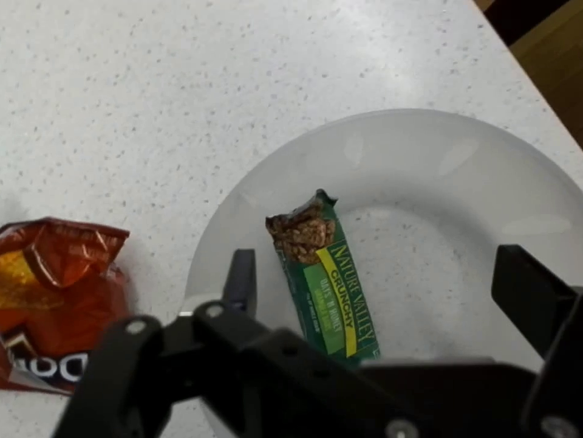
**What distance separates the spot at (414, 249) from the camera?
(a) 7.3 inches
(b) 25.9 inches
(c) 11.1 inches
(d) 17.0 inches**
c

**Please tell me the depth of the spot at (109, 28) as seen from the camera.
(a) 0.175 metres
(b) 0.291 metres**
b

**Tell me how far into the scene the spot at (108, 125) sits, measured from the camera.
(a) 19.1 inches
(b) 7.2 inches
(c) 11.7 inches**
c

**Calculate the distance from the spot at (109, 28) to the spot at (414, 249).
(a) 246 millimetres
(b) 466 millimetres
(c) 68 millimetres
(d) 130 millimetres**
a

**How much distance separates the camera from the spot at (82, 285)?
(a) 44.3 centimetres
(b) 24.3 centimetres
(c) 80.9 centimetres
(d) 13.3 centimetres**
b

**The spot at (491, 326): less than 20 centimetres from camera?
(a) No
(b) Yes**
a

